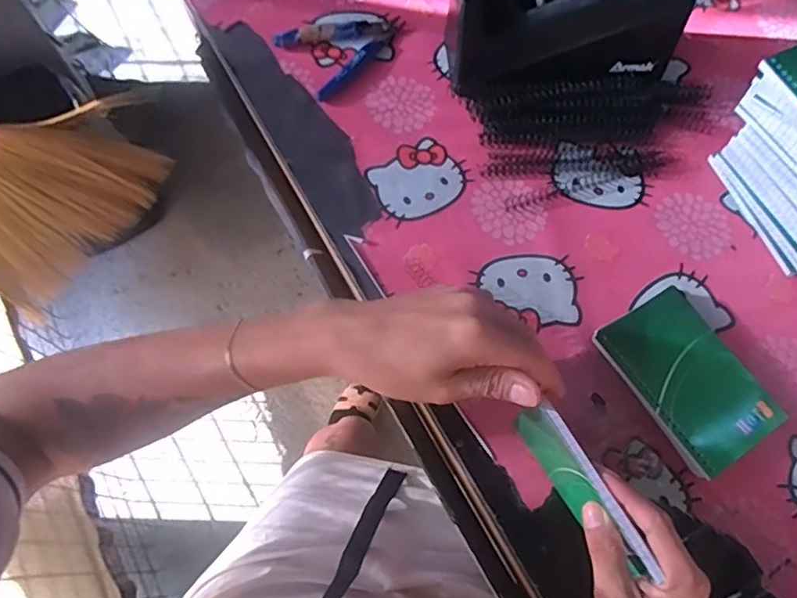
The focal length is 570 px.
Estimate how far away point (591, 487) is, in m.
0.371
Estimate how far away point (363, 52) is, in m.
0.536
